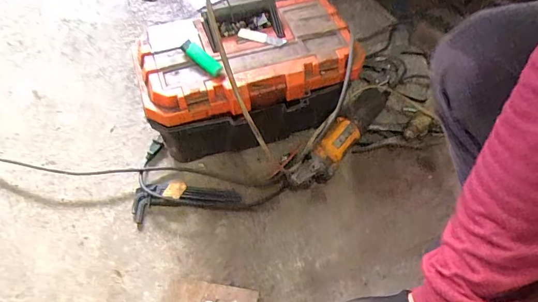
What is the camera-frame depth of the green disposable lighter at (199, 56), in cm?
62.2
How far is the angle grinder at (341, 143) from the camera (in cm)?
77.4
